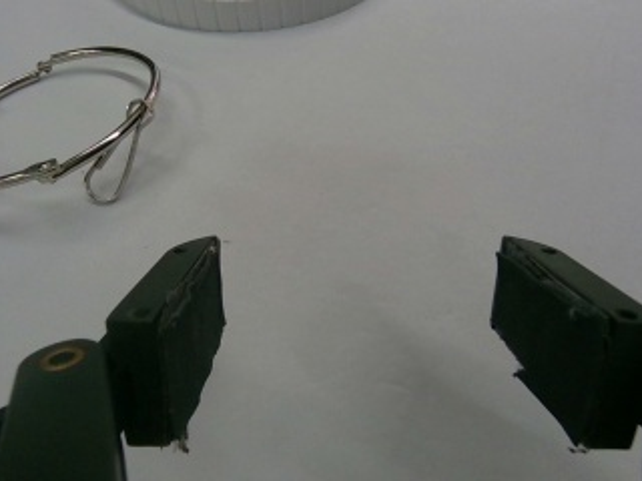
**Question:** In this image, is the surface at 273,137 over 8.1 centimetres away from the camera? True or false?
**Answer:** true

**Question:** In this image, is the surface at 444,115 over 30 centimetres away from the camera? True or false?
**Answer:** false

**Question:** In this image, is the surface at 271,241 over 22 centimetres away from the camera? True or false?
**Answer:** false

